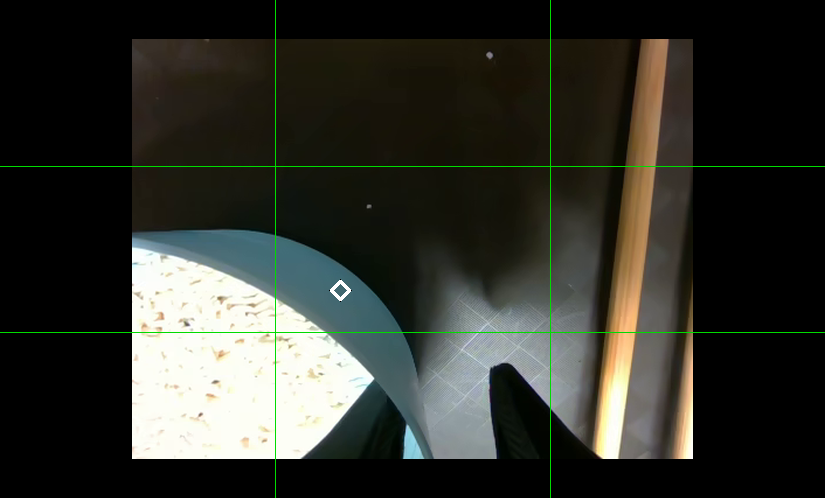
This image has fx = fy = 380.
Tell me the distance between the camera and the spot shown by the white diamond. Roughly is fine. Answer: 4 inches or so.
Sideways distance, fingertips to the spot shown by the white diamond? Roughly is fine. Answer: I'd say 1 inch to the left.
